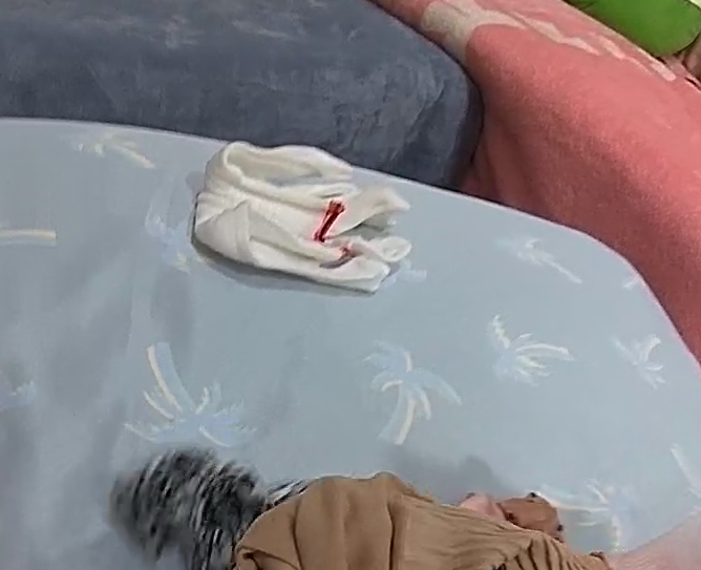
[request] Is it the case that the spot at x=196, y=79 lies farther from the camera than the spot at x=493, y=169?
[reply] nope
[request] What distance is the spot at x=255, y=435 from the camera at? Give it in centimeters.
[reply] 21.9
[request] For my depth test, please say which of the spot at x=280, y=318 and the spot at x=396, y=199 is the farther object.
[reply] spot at x=396, y=199
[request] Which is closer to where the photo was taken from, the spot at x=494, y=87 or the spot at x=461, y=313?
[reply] spot at x=461, y=313
